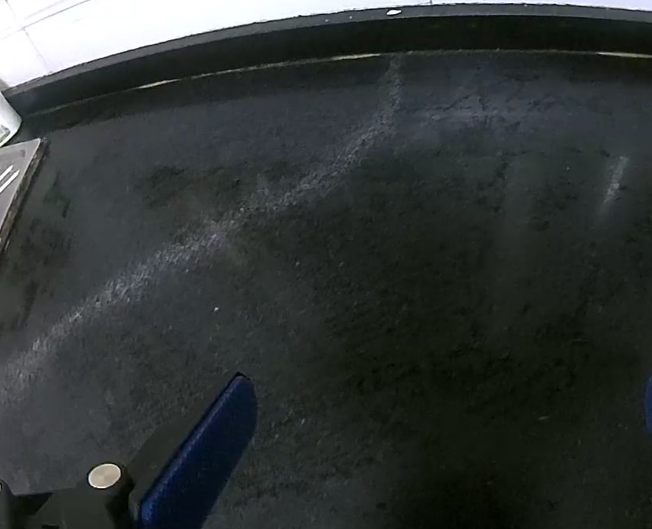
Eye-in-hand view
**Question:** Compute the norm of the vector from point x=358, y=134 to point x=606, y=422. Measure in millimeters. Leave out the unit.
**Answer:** 269

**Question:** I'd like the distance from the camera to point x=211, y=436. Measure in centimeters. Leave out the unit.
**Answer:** 9.6

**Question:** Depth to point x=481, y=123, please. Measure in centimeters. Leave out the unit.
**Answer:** 34.0

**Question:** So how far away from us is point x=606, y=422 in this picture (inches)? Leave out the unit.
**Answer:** 8.8

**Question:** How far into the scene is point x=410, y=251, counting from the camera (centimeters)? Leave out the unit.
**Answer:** 30.5

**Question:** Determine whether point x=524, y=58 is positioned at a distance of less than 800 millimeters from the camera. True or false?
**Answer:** True

